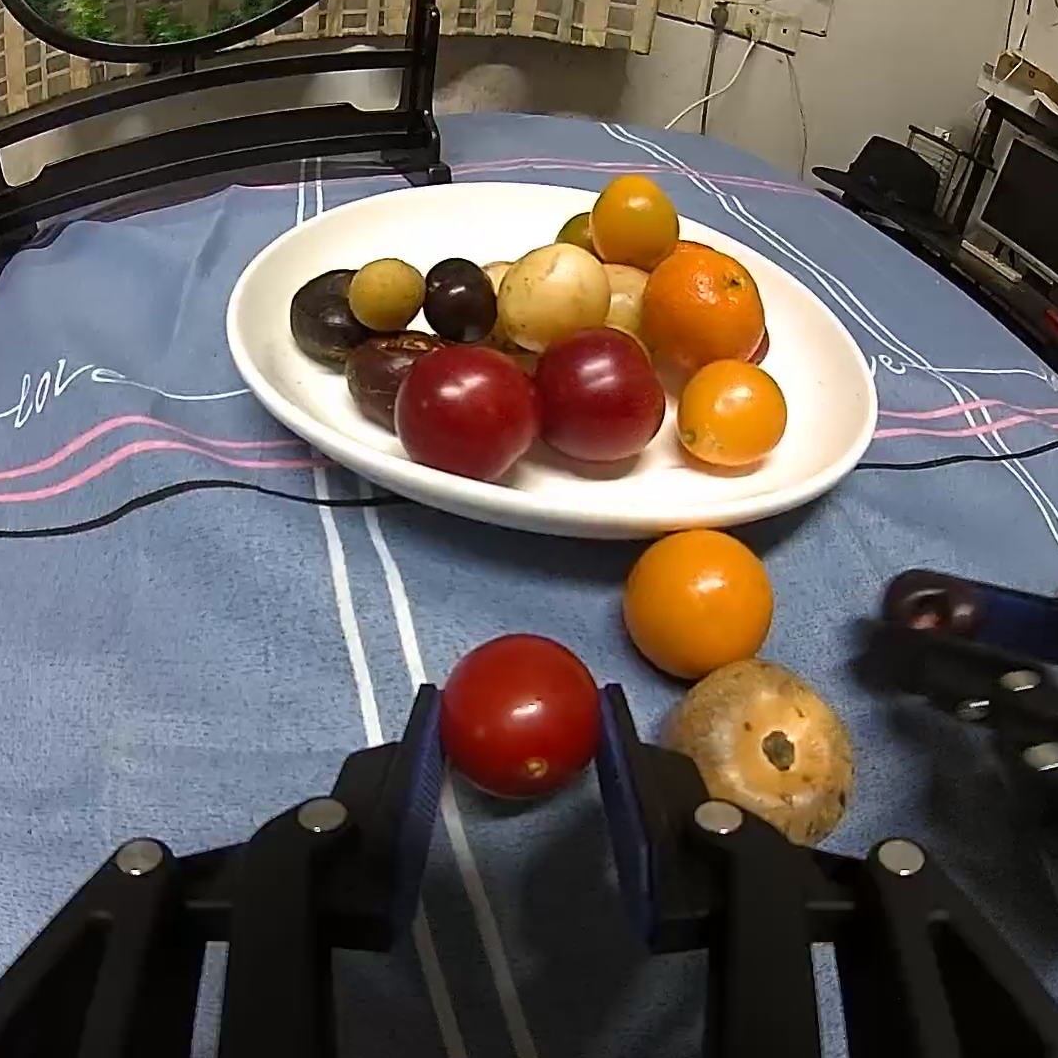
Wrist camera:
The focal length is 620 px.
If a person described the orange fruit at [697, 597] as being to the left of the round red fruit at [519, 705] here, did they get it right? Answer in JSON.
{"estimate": "no"}

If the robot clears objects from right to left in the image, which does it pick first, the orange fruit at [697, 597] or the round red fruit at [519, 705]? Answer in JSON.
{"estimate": "the orange fruit"}

